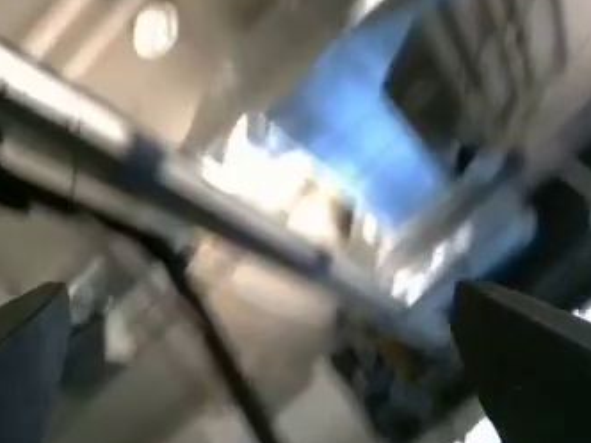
Operator: What depth would a depth sensor at the camera report for the surface at x=344, y=331?
(A) 3.41 m
(B) 1.56 m
(C) 1.06 m
(D) 2.31 m
Robot: (A) 3.41 m
Operator: Estimate the camera's range to the surface at x=294, y=0.
(A) 1.08 m
(B) 4.74 m
(C) 2.26 m
(D) 9.95 m
Robot: (C) 2.26 m
Operator: Please compare the surface at x=449, y=221 and the surface at x=202, y=96 and say which is nearer to the camera.
(A) the surface at x=449, y=221
(B) the surface at x=202, y=96
Robot: (B) the surface at x=202, y=96
Operator: Quick one: the surface at x=111, y=395 or the surface at x=547, y=105, which is farther out from the camera?
(A) the surface at x=547, y=105
(B) the surface at x=111, y=395
Robot: (A) the surface at x=547, y=105
Operator: Estimate the distance between the camera and the surface at x=584, y=360.
(A) 0.11 m
(B) 0.08 m
(C) 0.06 m
Robot: (B) 0.08 m
